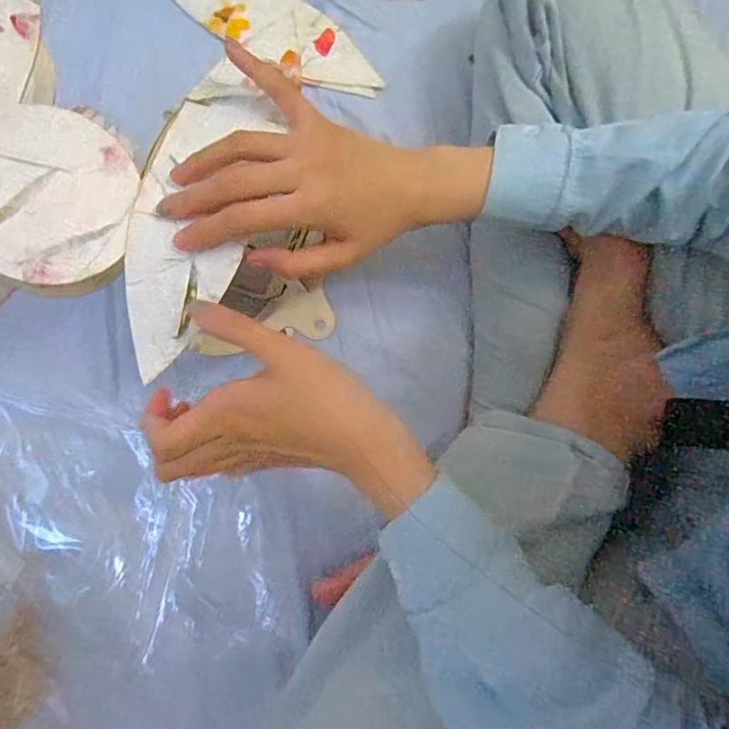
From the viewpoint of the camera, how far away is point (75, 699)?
0.399 meters

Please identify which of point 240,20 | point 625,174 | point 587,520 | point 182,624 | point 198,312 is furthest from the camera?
point 240,20

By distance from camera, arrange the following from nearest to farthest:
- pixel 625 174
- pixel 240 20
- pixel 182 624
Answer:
pixel 625 174 → pixel 182 624 → pixel 240 20

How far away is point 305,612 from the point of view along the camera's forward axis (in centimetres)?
40.5

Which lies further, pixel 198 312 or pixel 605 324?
pixel 605 324

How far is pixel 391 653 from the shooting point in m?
0.332

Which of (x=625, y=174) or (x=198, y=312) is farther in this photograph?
(x=625, y=174)

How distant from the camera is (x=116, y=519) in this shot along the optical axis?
42.1 centimetres

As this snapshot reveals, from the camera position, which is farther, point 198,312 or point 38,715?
point 38,715

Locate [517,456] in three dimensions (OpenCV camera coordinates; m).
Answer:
(0.113, 0.066, 0.398)

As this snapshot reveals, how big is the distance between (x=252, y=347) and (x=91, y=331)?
22.4 centimetres

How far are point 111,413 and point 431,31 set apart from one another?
496 millimetres

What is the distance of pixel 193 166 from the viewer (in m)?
0.302

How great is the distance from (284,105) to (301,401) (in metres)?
0.185

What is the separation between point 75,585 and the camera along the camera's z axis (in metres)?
0.410

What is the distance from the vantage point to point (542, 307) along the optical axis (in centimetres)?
43.5

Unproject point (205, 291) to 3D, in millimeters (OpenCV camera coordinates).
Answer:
(-103, -48, 317)

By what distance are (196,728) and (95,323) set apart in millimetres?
330

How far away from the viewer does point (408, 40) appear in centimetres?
51.1

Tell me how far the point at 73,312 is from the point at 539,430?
403 mm

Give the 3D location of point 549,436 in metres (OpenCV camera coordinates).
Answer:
(0.138, 0.052, 0.400)

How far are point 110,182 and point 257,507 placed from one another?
0.280m

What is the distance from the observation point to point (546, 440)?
399mm
